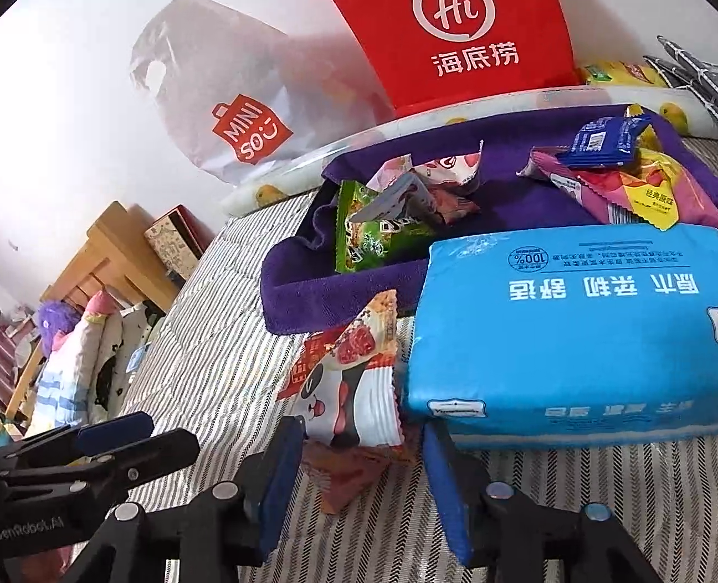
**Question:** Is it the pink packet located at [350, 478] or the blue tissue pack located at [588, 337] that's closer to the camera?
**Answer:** The blue tissue pack

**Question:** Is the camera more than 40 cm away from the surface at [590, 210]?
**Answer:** No

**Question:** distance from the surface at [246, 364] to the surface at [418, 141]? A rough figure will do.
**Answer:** About 27 cm

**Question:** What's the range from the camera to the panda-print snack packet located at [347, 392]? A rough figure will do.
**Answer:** About 12 cm

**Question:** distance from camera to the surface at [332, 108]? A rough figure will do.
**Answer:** About 37 cm

